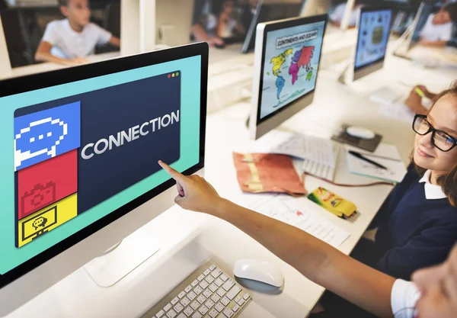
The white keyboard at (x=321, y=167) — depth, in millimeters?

1810 mm

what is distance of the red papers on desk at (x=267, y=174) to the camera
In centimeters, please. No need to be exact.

173 cm

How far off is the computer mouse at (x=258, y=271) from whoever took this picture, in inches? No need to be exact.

53 in

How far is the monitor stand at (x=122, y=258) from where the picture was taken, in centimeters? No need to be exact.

138 cm

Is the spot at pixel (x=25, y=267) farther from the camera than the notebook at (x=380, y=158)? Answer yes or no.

no

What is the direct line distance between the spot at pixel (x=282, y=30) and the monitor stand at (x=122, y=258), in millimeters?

813 mm

